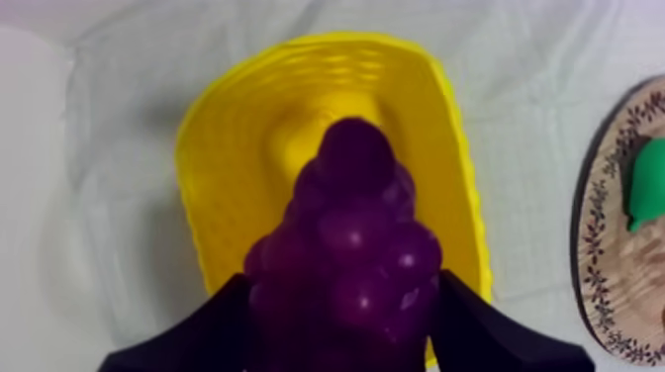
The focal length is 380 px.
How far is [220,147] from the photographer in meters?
0.279

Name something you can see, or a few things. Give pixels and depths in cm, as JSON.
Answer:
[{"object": "yellow basket", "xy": [223, 139], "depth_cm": 28.1}]

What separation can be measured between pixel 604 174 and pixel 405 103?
0.680 feet

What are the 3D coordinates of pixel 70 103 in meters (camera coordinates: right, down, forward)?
(-0.321, -0.106, 0.381)

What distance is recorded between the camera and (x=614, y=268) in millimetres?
301

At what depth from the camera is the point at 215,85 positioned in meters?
0.234

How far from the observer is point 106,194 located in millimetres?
377

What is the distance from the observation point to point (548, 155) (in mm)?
314

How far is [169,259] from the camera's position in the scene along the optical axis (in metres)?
0.369

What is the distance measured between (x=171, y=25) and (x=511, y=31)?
34.4cm

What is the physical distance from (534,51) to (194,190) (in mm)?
320

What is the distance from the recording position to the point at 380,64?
0.268m

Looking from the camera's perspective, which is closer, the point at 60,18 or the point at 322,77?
the point at 322,77

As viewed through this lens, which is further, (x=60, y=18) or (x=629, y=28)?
(x=60, y=18)

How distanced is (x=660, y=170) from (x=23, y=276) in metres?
0.644

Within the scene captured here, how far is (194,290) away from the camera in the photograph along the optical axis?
1.201 ft

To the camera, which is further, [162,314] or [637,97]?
[162,314]

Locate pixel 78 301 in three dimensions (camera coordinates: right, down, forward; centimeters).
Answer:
(-30.9, 13.6, 37.7)
